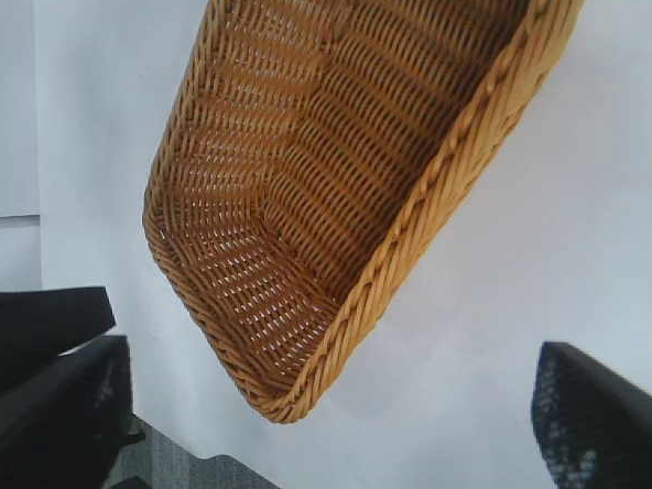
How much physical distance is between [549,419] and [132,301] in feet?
1.531

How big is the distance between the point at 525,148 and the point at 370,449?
0.665ft

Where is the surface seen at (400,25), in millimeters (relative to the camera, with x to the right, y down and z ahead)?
(41, -122, 312)

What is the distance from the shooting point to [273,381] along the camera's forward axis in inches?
11.90

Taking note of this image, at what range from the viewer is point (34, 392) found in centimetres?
9.3

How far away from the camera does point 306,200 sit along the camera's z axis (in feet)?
1.203

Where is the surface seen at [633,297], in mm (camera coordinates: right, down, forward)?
(135, 23, 249)

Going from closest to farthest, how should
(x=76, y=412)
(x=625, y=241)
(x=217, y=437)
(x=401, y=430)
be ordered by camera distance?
(x=76, y=412), (x=625, y=241), (x=401, y=430), (x=217, y=437)

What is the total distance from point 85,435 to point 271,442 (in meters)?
0.330

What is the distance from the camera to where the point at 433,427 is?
321mm

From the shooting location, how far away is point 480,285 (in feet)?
0.968

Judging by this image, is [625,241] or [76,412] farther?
[625,241]

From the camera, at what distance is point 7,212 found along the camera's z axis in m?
0.648

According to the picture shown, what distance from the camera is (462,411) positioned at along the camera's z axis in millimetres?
308

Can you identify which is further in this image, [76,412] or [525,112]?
[525,112]

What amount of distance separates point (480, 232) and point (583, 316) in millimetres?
63

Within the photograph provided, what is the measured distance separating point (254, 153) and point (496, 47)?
0.165 metres

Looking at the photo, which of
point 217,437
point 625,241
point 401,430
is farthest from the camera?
point 217,437

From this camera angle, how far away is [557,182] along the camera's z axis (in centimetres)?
26.6

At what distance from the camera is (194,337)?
465mm

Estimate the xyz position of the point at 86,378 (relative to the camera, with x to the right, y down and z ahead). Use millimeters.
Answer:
(-42, 23, 101)

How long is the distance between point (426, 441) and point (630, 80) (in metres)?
0.213

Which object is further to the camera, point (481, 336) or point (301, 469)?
point (301, 469)
